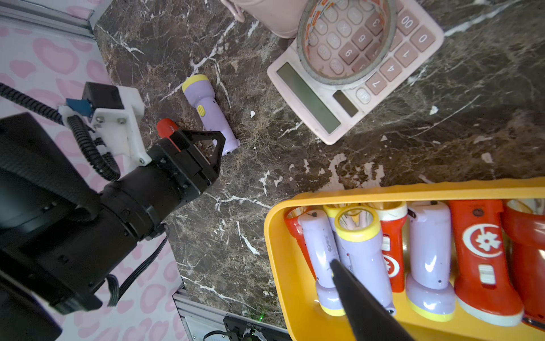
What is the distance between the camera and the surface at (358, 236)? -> 0.212 metres
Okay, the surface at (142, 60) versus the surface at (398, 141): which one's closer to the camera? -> the surface at (398, 141)
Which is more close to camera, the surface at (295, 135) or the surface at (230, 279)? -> the surface at (295, 135)
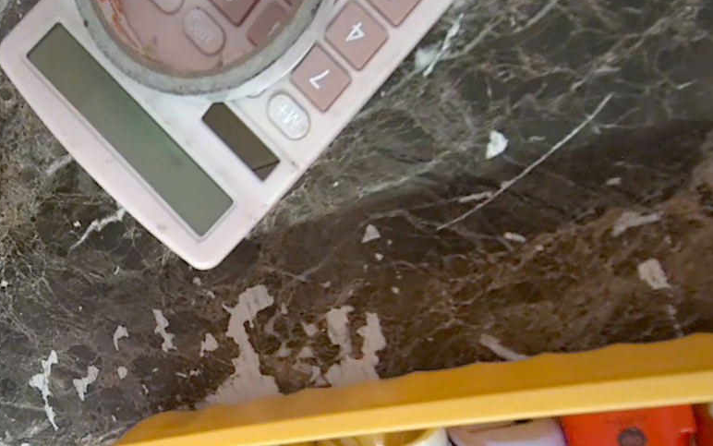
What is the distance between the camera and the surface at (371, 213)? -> 0.266 metres
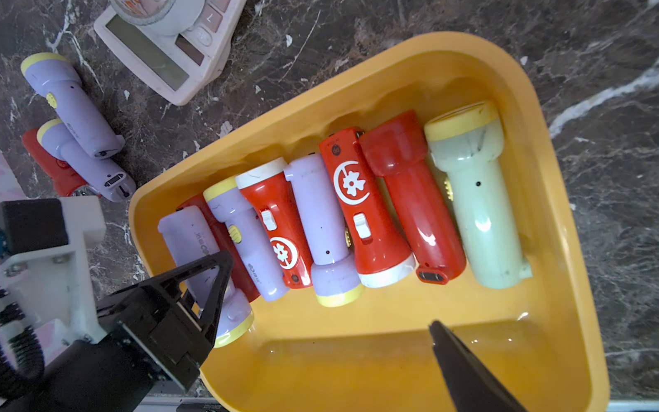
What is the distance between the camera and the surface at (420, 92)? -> 0.202 metres
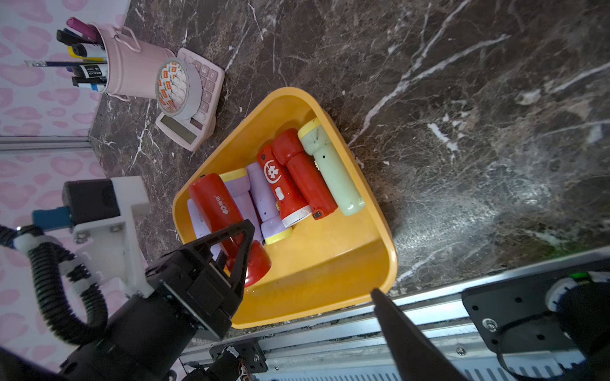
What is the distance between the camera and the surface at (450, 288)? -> 0.249 metres
